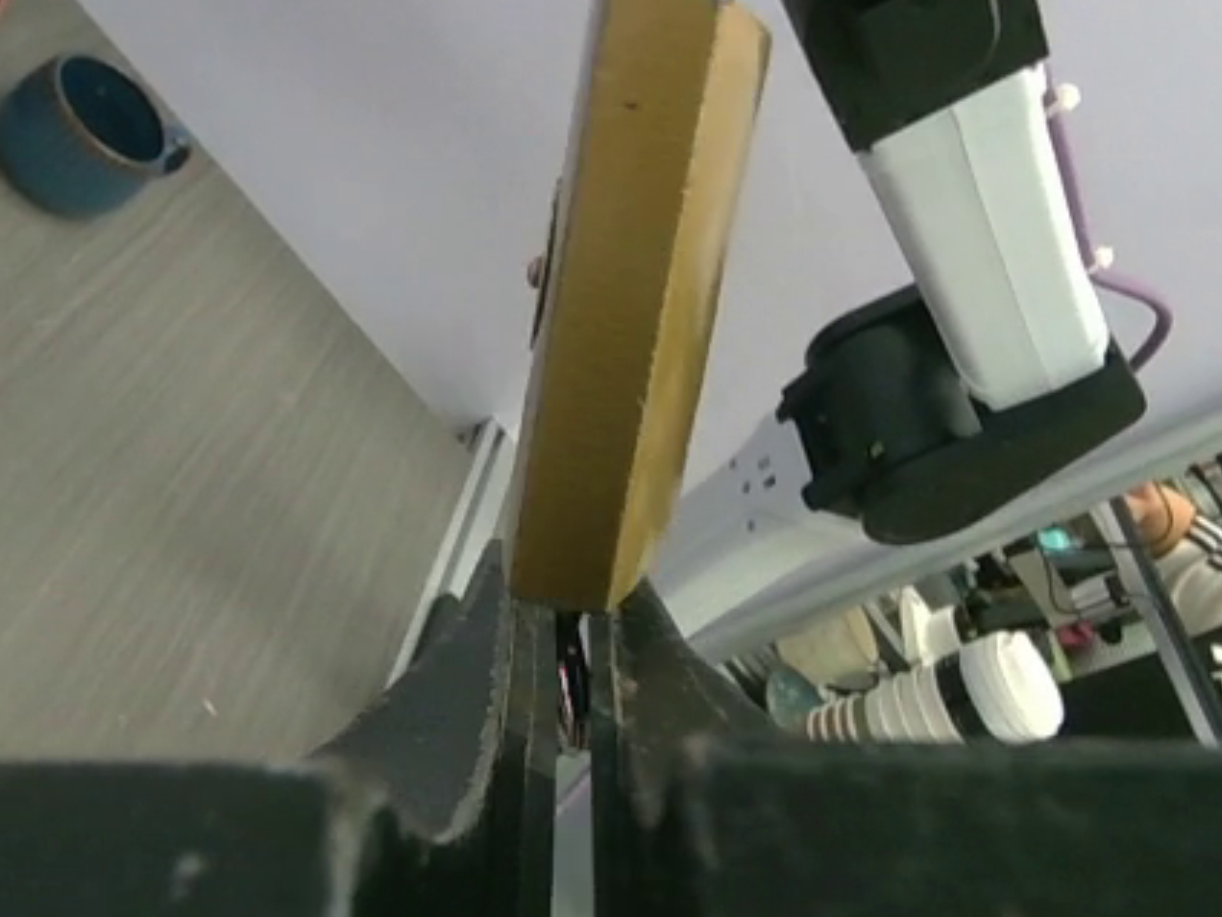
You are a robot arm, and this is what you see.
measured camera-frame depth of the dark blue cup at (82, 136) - 0.611 metres
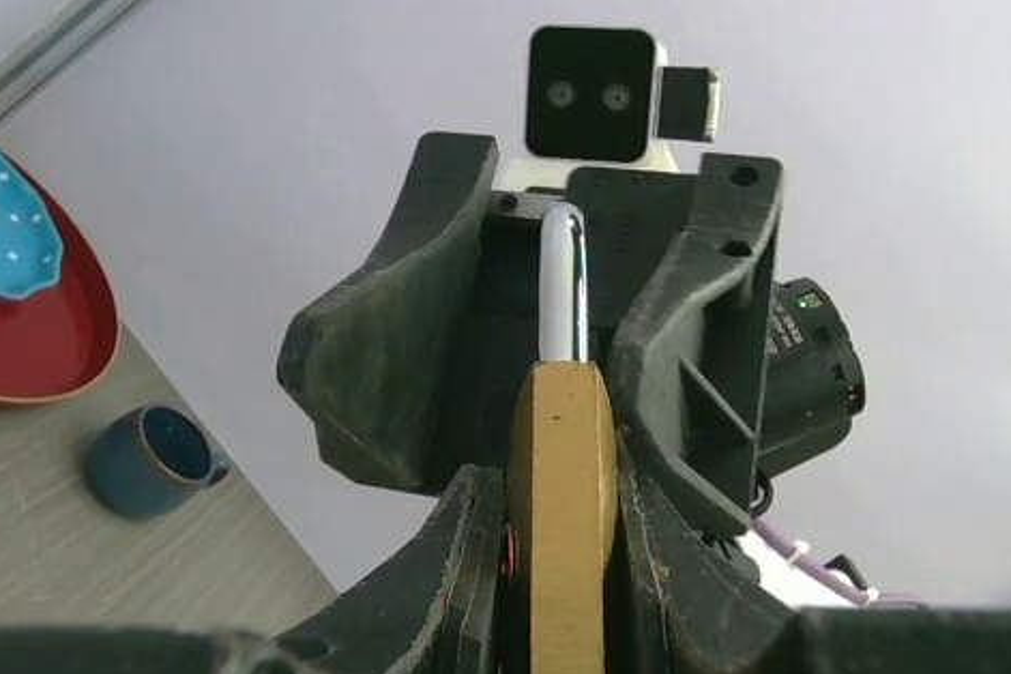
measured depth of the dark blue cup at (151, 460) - 0.640 metres
